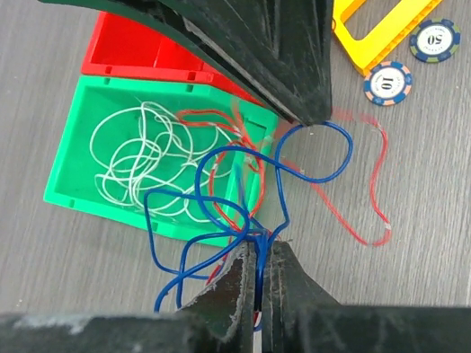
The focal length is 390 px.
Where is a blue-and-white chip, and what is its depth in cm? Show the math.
Position in the image: (388, 82)
Endpoints: (364, 83), (412, 83)
Apparent span = 412 - 364 = 48 px
True span ≈ 3.9 cm
Distance from the camera = focal length * true span / apparent span = 390 * 3.9 / 48 = 31.7 cm
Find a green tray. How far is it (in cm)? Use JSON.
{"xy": [107, 95], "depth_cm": 35.9}
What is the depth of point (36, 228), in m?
0.447
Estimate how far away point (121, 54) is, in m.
0.384
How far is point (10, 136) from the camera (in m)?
0.491
